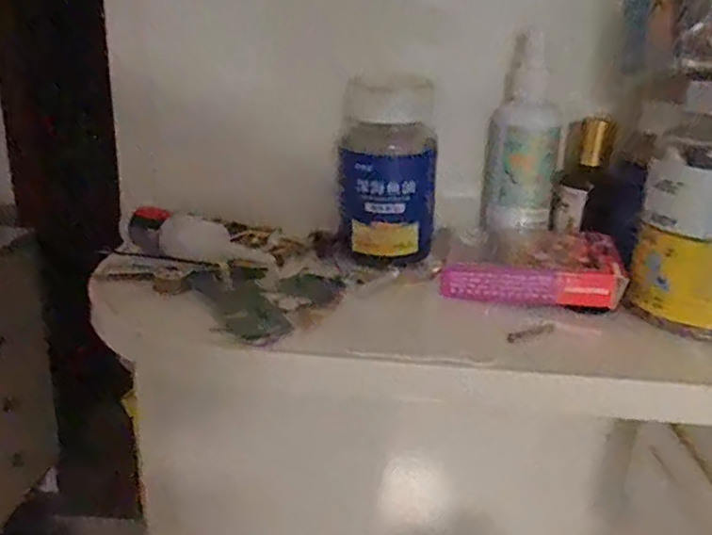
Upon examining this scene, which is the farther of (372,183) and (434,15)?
(434,15)

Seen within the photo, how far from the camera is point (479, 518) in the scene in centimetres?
60.4

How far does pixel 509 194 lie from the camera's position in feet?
1.267

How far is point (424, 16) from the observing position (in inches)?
25.47

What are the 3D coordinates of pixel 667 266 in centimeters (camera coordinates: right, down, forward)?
(15.5, -0.1, 30.9)

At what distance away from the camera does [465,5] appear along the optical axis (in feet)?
2.187

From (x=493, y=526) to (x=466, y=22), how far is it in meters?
0.518

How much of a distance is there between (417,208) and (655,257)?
0.132 m

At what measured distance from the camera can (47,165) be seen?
27.8 cm

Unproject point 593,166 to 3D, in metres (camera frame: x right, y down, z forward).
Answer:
(0.147, -0.063, 0.385)

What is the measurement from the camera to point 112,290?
358 millimetres

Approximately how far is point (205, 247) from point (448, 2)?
40.8 cm

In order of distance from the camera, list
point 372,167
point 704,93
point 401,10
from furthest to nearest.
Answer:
point 401,10
point 372,167
point 704,93

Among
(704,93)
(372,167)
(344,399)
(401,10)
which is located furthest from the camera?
(401,10)

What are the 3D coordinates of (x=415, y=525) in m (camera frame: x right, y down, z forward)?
(0.058, 0.251, 0.604)

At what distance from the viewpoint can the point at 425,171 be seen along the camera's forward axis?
1.197ft

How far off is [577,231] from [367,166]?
5.57 inches

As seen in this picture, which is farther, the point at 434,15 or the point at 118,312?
the point at 434,15

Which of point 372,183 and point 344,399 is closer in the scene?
point 372,183

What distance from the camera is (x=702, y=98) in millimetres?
300

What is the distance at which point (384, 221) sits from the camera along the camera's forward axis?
1.221ft

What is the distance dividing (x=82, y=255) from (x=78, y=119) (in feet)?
0.598

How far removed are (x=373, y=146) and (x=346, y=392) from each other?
268mm
